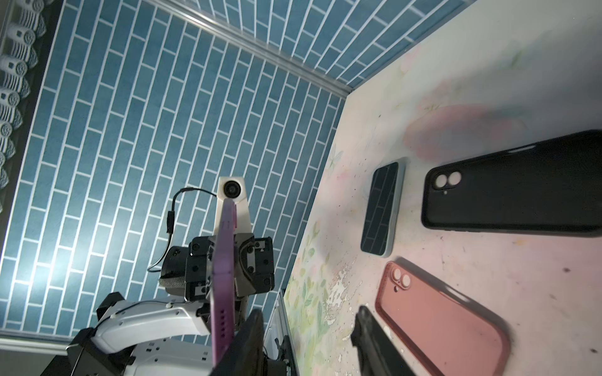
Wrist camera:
<question>Depth reading at the spot at (293, 263), in cm? Tell me briefly.</question>
<answer>That's 81.8 centimeters.</answer>
<question>Compare the depth of the spot at (173, 20) and the spot at (480, 255); which is closer to the camera? Tell me briefly.</question>
<answer>The spot at (480, 255) is closer to the camera.</answer>
<question>Need depth of the spot at (60, 152) from the camera. [cm] Tell me briefly.</question>
<answer>60.1 centimeters.</answer>
<question>If I'm looking through this camera, how far away is the spot at (439, 345), in cm? Tell me briefly.</question>
<answer>Approximately 21.9 centimeters.</answer>
